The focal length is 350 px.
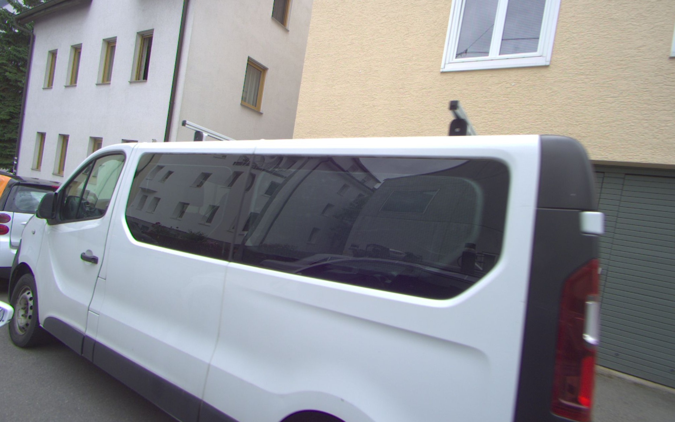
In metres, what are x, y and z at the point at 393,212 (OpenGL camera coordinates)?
(0.23, 0.03, -1.47)

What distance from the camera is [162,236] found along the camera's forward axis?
2347 mm

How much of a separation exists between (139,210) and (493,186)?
2.35m

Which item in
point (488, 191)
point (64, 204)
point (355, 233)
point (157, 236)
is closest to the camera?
point (488, 191)

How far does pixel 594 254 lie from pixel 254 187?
1.53 meters

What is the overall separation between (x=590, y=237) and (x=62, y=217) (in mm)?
3806

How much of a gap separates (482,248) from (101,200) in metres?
2.81

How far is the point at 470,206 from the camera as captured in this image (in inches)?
50.5

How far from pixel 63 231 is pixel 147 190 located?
3.53ft

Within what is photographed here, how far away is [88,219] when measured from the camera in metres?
2.93

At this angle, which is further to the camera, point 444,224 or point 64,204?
point 64,204

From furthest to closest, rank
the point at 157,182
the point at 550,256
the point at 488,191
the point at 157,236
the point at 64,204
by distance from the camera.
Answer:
the point at 64,204 → the point at 157,182 → the point at 157,236 → the point at 488,191 → the point at 550,256

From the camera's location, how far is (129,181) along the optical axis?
2519mm

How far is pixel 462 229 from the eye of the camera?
1288 millimetres

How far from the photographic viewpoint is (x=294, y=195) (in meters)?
1.71

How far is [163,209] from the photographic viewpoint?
2.41m

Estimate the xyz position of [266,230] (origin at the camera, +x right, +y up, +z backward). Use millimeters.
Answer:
(-358, -45, -1707)

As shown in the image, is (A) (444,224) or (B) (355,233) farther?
(B) (355,233)

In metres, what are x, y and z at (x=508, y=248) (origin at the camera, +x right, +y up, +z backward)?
(0.59, -0.09, -1.20)

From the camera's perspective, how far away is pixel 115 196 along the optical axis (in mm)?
2541

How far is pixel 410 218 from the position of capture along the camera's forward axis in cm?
139

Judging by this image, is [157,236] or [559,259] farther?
[157,236]

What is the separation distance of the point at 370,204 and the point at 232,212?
84cm
